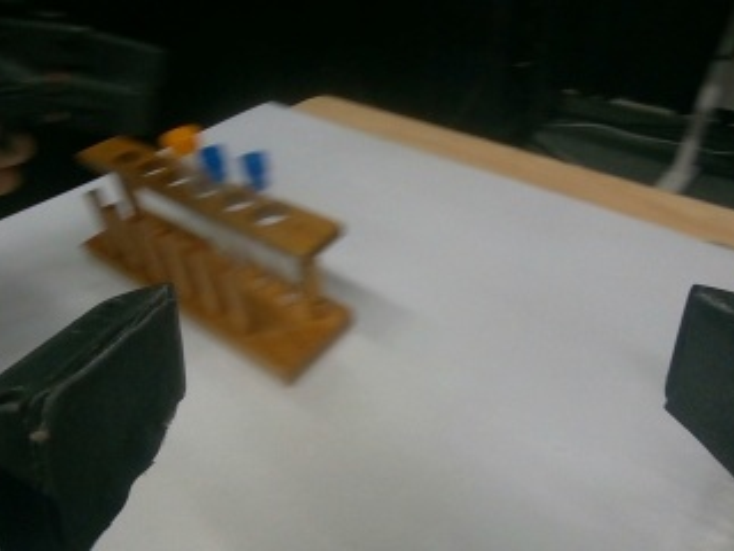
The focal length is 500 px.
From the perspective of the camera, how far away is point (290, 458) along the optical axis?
10.84 inches

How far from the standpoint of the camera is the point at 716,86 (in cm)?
139.7

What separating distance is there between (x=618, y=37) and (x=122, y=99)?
2.17m

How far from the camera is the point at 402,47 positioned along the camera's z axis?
1.55 meters

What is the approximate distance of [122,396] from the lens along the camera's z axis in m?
0.07

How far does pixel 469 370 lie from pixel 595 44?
211.6cm

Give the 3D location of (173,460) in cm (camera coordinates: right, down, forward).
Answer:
(-10.9, 10.4, 27.9)

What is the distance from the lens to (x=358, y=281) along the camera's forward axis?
38.6 cm

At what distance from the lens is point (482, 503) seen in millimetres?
250

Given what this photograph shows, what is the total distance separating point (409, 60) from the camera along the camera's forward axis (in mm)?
1564

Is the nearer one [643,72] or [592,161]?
[592,161]

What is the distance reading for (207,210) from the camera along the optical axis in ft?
1.04

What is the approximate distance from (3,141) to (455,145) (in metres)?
0.45

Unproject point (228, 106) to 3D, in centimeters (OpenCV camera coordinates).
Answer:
(-38.5, -46.8, 138.4)

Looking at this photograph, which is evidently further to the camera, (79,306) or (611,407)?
(79,306)

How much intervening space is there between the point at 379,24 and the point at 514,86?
1.582 ft

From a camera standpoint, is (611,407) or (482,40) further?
(482,40)
